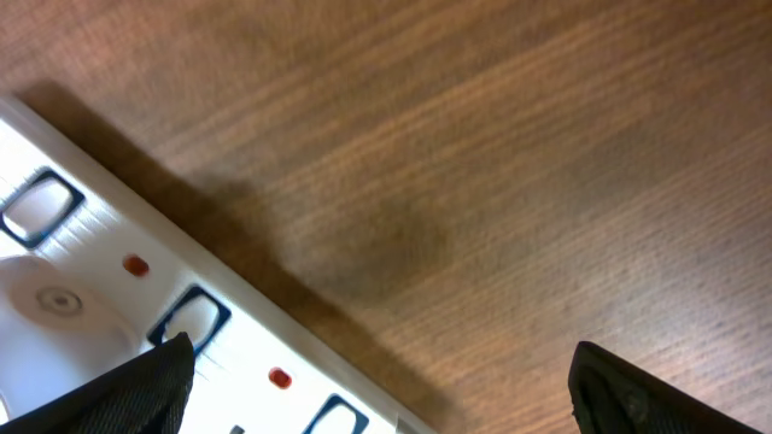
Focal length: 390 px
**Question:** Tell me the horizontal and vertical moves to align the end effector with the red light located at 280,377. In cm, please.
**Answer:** 3.1 to the left, 2.4 down

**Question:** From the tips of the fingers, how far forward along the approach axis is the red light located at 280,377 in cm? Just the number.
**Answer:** 1.6

